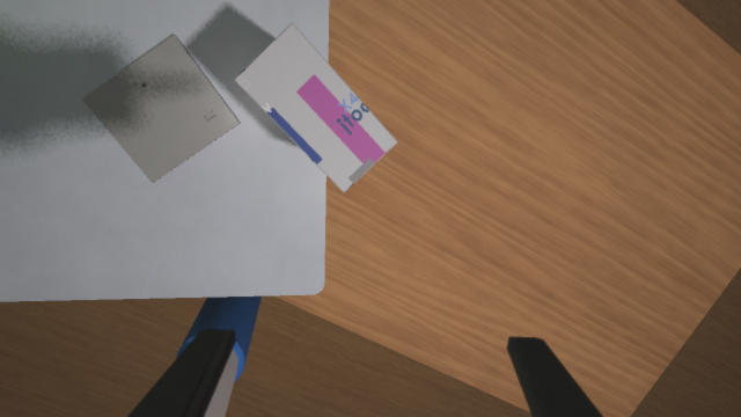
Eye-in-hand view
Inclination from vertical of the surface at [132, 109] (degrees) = 90
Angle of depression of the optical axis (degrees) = 74
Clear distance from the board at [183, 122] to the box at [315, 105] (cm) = 5
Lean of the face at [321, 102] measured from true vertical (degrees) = 90
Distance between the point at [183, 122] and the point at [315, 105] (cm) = 26
